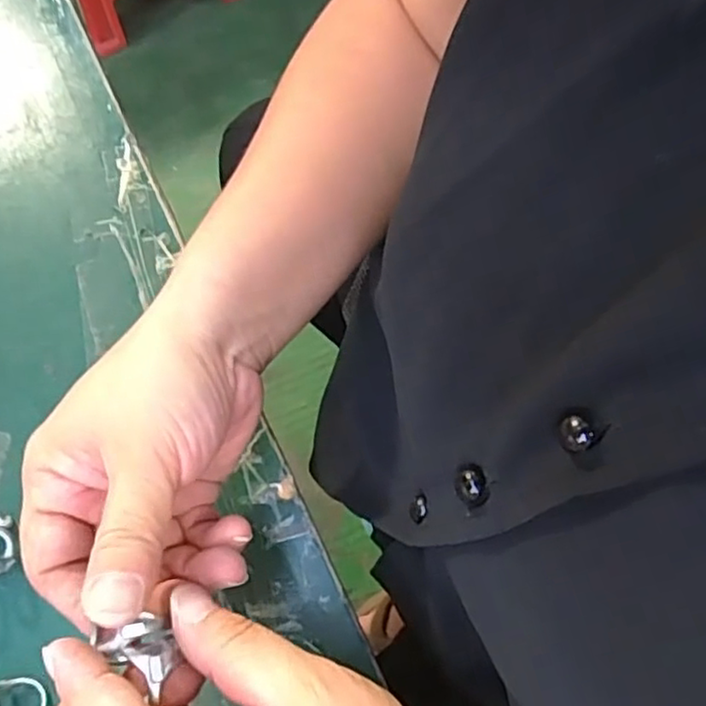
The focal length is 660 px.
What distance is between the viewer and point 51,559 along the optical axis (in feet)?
0.725

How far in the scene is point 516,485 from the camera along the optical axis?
7.22 inches

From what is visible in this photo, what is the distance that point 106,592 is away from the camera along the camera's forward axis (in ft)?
0.641

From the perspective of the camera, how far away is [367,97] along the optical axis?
28.9cm

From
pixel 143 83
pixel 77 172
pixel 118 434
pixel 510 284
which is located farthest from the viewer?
pixel 143 83

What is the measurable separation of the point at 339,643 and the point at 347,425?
104 millimetres

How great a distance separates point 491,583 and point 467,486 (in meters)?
0.031

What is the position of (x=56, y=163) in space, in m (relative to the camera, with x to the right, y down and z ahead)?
(-0.171, -0.109, 0.374)

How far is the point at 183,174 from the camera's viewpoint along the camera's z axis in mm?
1245

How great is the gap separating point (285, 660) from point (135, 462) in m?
0.077

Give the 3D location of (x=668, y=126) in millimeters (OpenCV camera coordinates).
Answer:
(75, -54, 156)

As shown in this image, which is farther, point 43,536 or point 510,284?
point 43,536

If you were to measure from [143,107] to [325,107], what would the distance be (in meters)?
1.141

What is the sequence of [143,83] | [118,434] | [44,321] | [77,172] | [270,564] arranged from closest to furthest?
[118,434] < [270,564] < [44,321] < [77,172] < [143,83]

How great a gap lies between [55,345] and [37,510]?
131 millimetres

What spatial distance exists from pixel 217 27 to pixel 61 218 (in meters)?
1.233

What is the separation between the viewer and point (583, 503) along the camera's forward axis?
0.164m

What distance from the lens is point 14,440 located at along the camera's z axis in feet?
1.034

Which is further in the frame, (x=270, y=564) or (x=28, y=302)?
(x=28, y=302)

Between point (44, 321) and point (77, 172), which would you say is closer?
point (44, 321)

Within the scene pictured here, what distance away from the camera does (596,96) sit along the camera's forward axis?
0.165 metres

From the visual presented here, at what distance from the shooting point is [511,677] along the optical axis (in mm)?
201

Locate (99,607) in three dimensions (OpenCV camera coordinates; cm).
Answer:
(-7.4, 7.4, 19.2)
